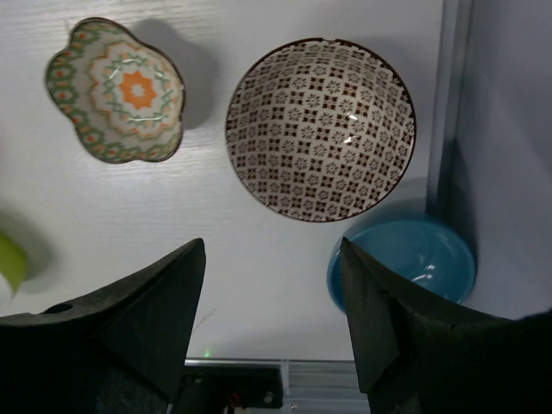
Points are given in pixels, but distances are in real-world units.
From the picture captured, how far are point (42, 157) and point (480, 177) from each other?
369 millimetres

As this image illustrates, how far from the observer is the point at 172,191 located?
0.308 meters

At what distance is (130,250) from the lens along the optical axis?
1.141ft

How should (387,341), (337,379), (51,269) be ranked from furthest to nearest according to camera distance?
1. (337,379)
2. (51,269)
3. (387,341)

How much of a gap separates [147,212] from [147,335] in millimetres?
253

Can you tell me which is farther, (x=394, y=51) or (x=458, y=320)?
(x=394, y=51)

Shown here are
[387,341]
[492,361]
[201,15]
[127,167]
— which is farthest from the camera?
[127,167]

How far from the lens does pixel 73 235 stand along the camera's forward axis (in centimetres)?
34.6

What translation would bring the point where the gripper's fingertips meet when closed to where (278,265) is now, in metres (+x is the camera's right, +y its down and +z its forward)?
(0.001, 0.041, 0.188)

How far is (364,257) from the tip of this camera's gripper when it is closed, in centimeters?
4.7

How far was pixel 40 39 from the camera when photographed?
10.00 inches

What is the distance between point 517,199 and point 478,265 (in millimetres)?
80

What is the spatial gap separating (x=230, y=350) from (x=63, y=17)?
368 millimetres

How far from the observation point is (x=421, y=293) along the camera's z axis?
0.283ft

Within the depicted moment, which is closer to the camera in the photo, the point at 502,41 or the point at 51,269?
the point at 502,41

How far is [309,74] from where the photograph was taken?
0.232 m

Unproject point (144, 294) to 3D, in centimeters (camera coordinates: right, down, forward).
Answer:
(-3.6, 2.3, 8.7)

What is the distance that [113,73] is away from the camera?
25.4 cm

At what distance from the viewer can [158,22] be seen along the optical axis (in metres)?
0.240

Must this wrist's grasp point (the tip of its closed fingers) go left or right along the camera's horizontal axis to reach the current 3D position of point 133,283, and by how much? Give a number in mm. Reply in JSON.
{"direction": "left", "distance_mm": 36}

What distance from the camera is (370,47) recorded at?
0.236m

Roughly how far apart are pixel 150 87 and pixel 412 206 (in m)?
0.234

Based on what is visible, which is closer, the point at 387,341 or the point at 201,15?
the point at 387,341

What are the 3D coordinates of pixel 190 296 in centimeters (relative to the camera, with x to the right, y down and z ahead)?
(-3.5, 3.4, 12.7)

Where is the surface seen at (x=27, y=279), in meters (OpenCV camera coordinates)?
(-0.294, 0.085, 0.385)

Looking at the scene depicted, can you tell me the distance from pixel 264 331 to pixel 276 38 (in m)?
0.303

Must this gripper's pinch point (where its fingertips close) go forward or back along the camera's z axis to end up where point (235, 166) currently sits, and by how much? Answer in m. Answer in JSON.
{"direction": "forward", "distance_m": 0.073}
